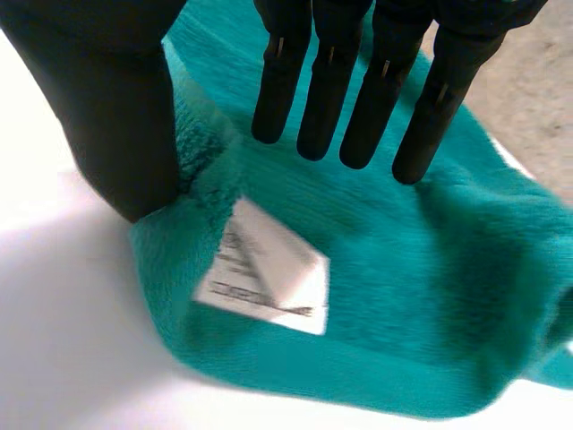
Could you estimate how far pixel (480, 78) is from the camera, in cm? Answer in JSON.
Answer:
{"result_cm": 65.0}
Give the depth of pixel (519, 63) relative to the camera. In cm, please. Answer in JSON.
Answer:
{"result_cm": 60.9}
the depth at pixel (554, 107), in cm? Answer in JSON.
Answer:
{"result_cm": 59.0}
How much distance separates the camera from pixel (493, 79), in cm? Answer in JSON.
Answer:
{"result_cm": 63.7}
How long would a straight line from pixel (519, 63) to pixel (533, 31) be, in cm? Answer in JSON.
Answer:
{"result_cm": 4.9}
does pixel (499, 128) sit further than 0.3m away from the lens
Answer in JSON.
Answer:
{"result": true}
